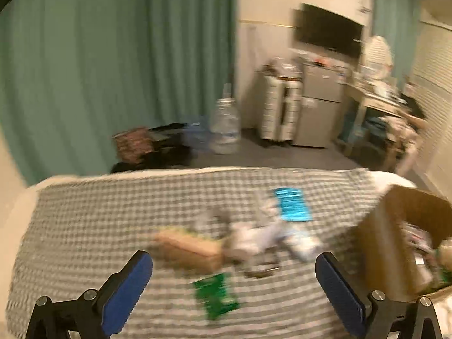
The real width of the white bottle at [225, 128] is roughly 19.9 cm.
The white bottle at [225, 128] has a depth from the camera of 144.8 cm.
